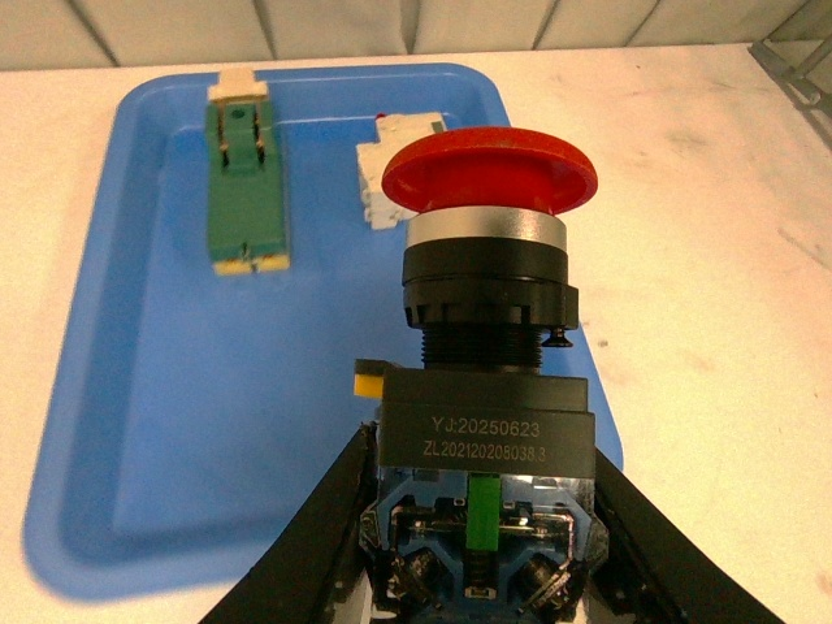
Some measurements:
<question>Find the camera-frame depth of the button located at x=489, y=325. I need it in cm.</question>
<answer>About 7.7 centimeters</answer>
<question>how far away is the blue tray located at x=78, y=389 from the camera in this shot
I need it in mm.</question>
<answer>About 234 millimeters</answer>
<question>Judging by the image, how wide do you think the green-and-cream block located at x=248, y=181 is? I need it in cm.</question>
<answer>About 4.1 centimeters</answer>
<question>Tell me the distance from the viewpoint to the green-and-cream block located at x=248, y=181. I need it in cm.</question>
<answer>About 30.5 centimeters</answer>
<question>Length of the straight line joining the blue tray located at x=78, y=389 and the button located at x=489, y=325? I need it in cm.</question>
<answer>About 22.9 centimeters</answer>
